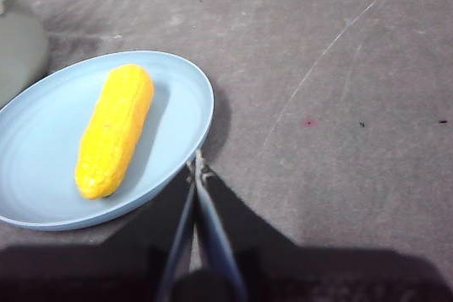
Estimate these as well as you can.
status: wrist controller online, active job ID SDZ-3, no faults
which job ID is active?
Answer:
SDZ-3
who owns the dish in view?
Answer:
Can't tell from the photo.
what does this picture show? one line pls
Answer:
A close view past a dark gripper of a yellow corn cob on a light blue plate, on a grey surface.
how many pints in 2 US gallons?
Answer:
16 pints
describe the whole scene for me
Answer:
A yellow corn cob sits on a light blue plate on a grey, scuffed surface. Part of a rounded grey object shows in the top left corner, and the dark gripper reaches in from the bottom edge. The right side of the surface is mostly clear apart from a few small specks and a faint line.
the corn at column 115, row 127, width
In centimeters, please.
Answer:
4.0
